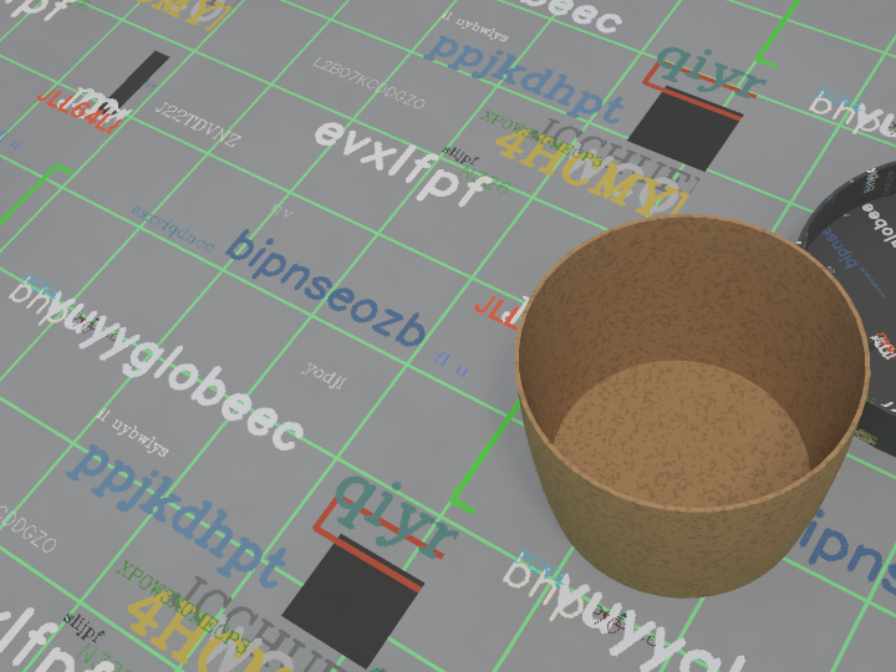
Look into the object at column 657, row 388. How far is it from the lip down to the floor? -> Approximately 6.0 cm
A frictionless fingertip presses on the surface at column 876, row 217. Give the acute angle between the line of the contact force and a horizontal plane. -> Approximately 90°
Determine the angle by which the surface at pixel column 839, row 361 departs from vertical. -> Approximately 3°
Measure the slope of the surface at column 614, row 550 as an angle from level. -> Approximately 85°
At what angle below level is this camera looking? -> Approximately 57°
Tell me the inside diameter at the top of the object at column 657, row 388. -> Approximately 7.7 cm
